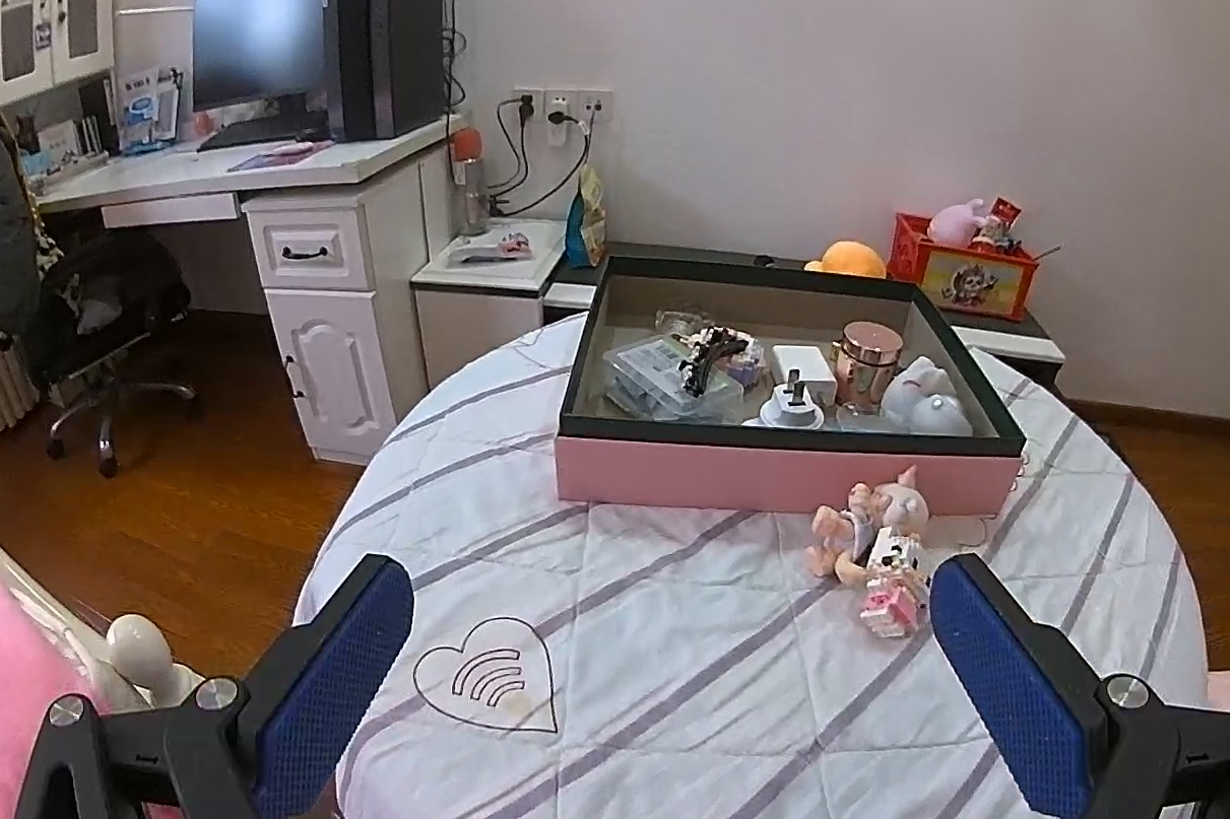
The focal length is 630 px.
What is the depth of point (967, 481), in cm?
34.8
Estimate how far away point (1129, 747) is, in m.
0.050
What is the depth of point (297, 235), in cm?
105.7
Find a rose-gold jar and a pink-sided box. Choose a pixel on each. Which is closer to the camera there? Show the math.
Rose-gold jar: pixel (869, 354), depth ≈ 42.5 cm
Pink-sided box: pixel (616, 455), depth ≈ 34.2 cm
Comparison: 34.2 < 42.5
Closer: pink-sided box
